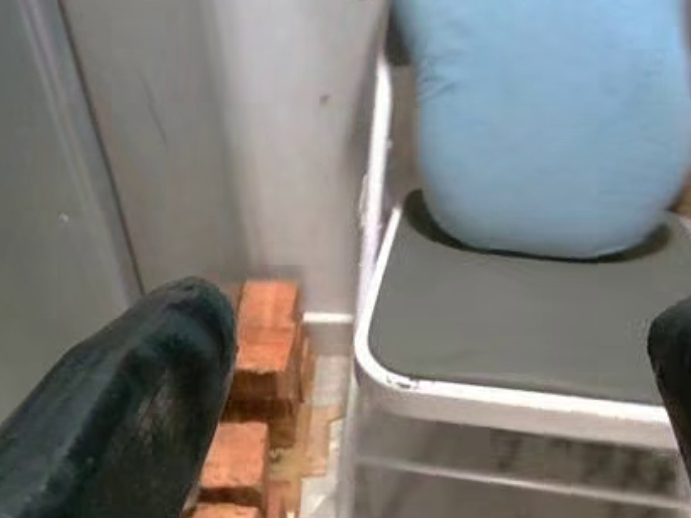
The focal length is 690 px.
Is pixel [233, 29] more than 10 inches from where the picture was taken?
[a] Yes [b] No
a

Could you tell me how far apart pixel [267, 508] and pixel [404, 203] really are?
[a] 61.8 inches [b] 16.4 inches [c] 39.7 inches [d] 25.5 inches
b

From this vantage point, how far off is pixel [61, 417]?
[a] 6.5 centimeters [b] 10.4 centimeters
a

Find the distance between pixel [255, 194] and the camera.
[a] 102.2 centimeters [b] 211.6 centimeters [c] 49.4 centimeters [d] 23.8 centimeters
a

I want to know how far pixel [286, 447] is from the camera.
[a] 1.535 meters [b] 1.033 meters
b

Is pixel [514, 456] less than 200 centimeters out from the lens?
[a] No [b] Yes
b

